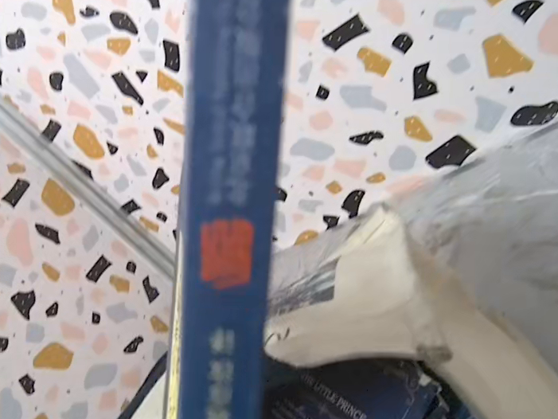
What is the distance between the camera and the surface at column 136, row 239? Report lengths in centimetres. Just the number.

94.6

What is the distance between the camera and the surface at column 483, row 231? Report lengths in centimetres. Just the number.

56.0

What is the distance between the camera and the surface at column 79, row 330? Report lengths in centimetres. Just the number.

83.9

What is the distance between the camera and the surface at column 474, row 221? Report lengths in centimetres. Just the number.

58.0

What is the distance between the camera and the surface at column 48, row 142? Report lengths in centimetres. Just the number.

87.8

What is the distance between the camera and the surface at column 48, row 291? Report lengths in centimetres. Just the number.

82.4

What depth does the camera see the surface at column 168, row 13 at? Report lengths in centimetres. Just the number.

67.3

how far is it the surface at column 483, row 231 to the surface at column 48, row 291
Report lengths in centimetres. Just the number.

63.6

